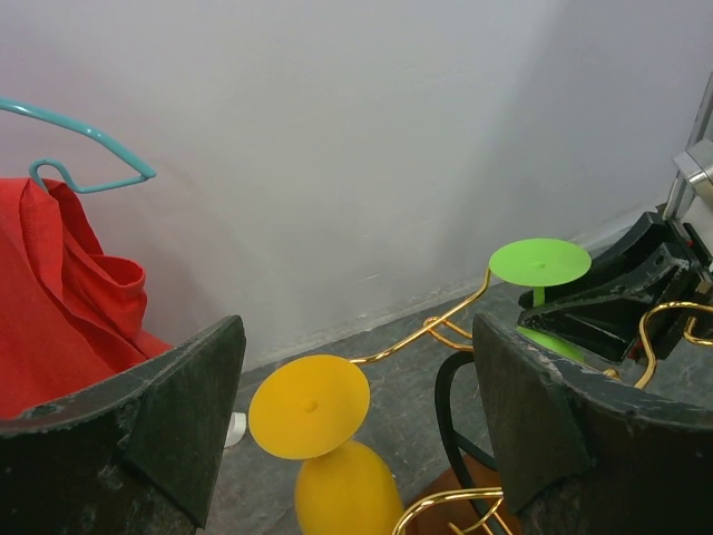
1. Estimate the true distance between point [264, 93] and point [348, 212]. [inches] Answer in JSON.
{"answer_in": 7}
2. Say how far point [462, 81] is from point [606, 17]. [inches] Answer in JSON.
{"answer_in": 8}
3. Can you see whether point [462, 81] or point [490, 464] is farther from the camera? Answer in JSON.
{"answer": "point [462, 81]"}
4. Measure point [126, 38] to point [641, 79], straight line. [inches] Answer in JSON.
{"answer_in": 25}
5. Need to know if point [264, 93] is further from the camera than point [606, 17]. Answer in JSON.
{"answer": false}
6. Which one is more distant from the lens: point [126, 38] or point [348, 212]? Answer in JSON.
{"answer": "point [348, 212]"}
